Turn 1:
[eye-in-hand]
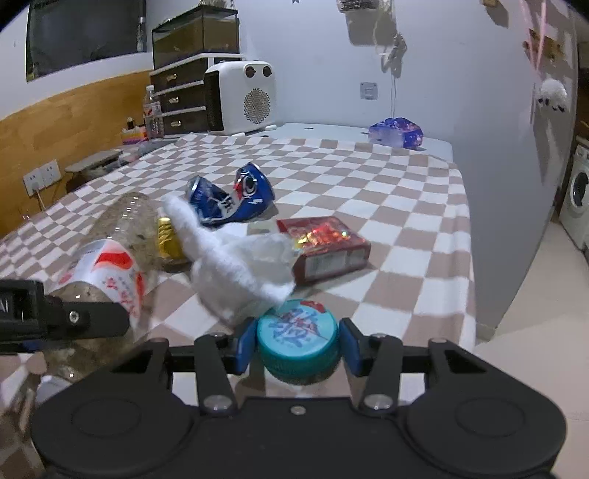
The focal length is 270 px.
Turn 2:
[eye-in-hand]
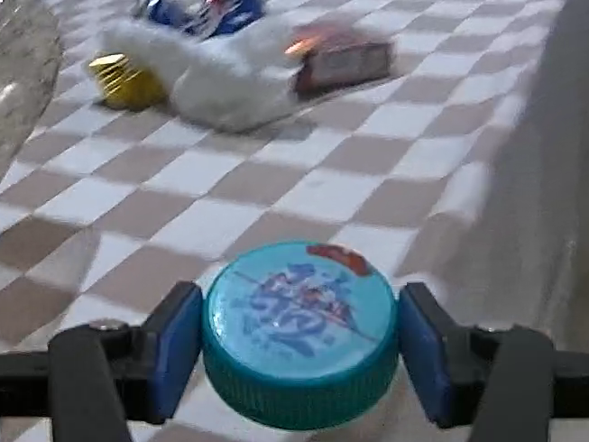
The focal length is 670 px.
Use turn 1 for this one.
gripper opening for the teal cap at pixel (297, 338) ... 1.5 inches
